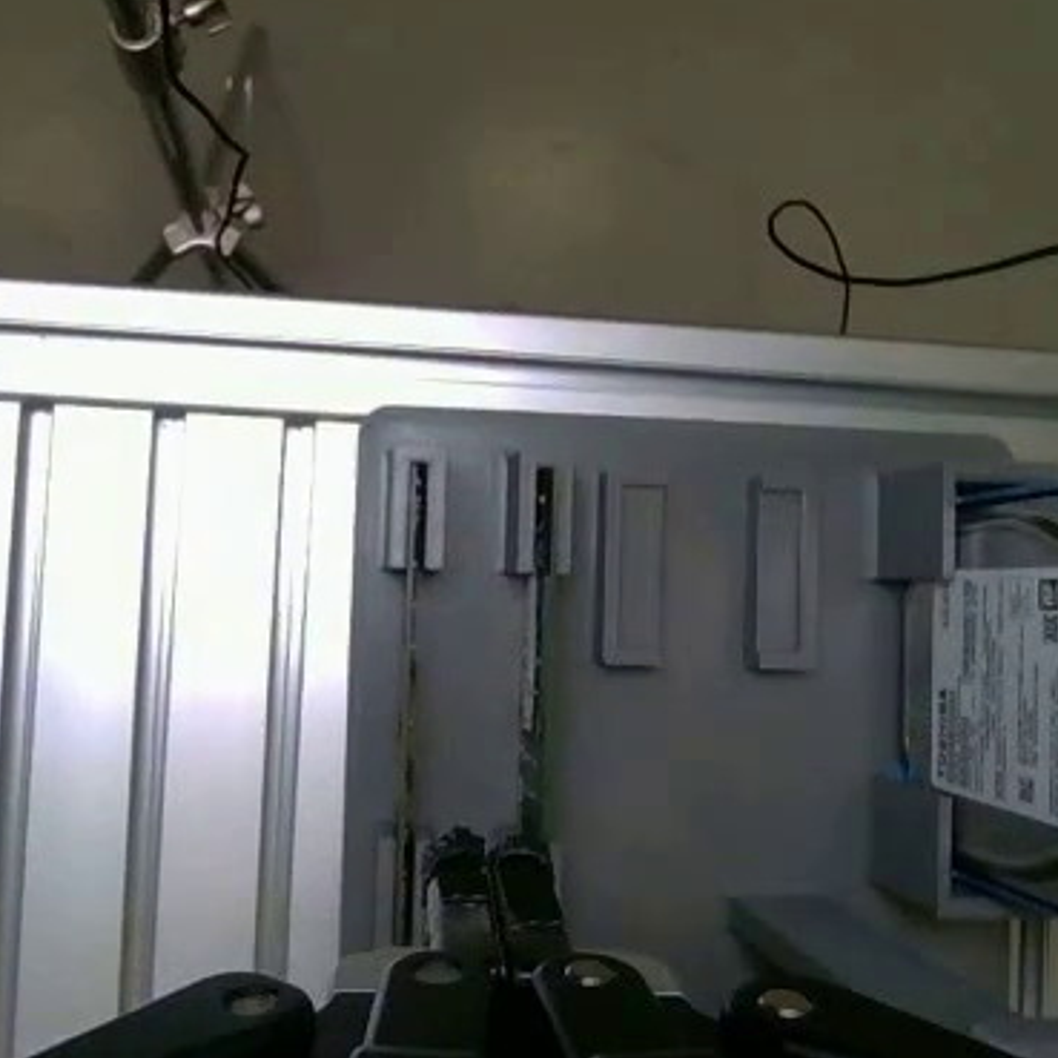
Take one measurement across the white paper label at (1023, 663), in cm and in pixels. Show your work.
Physical span ≈ 6.1 cm
Opposite edges: (1020, 814), (1025, 570)
Span in the image = √((1025 - 1020)² + (814 - 570)²) = 244 px
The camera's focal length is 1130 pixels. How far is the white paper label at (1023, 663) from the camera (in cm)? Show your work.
Depth = focal length · physical span / span in the image = 1130 · 6.1 / 244 = 28.2 cm
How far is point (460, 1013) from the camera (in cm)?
9.7
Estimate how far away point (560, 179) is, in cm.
122.0
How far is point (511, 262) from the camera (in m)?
1.207
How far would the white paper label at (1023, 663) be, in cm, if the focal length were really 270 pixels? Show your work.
Depth = focal length · physical span / span in the image = 270 · 6.1 / 244 = 6.8 cm
